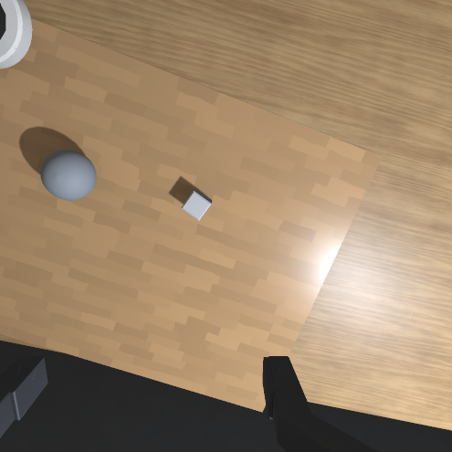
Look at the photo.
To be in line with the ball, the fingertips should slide 5.5 in left.
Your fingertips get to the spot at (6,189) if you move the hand 9.6 in left, 1.1 in up and 11.7 in forward.
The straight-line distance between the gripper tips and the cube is 10.6 in.
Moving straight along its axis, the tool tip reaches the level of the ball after 9.5 in.
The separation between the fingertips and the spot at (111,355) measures 15.2 in.
